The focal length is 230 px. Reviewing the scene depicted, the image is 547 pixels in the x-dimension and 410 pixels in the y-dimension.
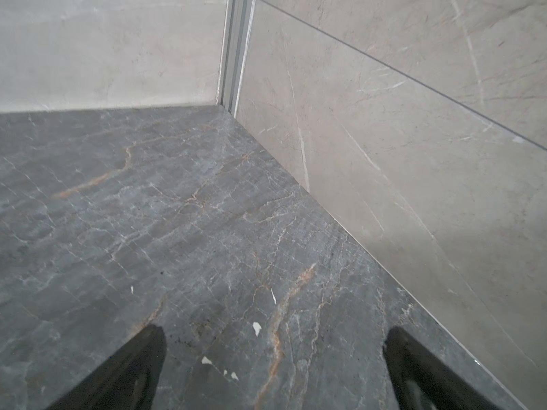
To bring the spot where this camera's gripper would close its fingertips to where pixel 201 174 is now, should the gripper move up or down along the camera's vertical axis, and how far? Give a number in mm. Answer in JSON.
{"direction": "up", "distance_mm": 91}

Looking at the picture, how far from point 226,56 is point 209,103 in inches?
3.72

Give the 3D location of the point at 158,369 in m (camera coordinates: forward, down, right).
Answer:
(0.088, 0.059, -0.044)

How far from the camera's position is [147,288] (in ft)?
0.672

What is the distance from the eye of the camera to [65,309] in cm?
17.8

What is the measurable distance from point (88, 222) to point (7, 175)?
0.103 metres

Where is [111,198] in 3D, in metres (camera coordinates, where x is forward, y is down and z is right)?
(0.258, -0.007, -0.181)

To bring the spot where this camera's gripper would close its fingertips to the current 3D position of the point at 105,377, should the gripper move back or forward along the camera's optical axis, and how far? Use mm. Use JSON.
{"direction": "back", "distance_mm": 29}

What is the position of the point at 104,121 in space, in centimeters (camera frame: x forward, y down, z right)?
(34.3, -11.6, -25.2)

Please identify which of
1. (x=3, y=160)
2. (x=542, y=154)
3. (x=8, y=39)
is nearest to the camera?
(x=542, y=154)

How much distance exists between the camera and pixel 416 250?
1.044ft

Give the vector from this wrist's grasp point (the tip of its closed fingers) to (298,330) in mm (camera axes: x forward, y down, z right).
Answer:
(123, 61, 24)

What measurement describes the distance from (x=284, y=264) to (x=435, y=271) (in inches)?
8.30

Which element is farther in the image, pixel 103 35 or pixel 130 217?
pixel 103 35

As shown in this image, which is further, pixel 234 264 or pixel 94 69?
pixel 94 69

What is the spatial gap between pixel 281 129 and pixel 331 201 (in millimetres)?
163

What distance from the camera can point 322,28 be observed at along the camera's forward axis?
1.100 ft

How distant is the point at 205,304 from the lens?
0.688 ft

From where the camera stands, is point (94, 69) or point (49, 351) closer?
point (49, 351)

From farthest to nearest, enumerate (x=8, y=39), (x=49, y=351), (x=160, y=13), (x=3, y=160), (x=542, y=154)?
(x=160, y=13)
(x=8, y=39)
(x=3, y=160)
(x=542, y=154)
(x=49, y=351)

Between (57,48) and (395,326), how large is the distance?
543 mm

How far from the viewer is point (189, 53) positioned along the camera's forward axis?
0.426m

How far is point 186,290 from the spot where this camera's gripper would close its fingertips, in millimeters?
145

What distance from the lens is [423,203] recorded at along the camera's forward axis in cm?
29.9

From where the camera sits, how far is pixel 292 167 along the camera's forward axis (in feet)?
1.476

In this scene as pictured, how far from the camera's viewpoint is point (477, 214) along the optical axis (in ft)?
0.856

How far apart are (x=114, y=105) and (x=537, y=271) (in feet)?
2.031
